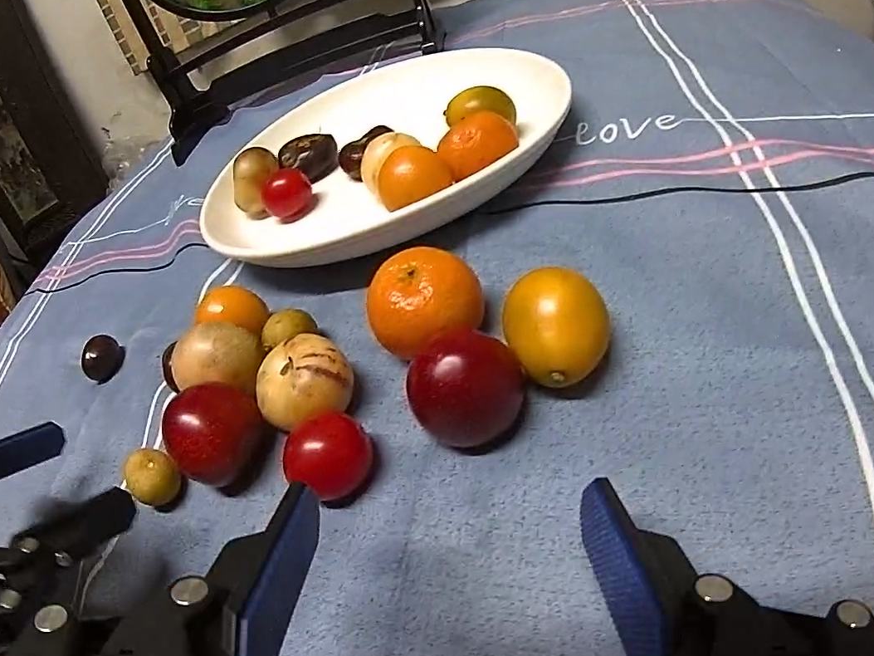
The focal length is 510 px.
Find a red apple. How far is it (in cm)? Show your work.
Pixel: (466, 384)
Edge pixels: (425, 346), (507, 429)
Apparent size = √((507 − 425)² + (429 − 346)²) = 117 px
True size ≈ 3.7 cm
Depth = focal length × true size ÷ apparent size = 510 × 3.7 ÷ 117 = 16.1 cm
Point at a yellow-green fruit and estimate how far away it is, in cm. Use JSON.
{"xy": [153, 478], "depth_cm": 18.4}
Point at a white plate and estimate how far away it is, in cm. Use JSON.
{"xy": [407, 96], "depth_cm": 37.0}
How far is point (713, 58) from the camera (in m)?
0.29
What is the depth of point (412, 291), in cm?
18.3
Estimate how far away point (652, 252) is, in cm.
20.1
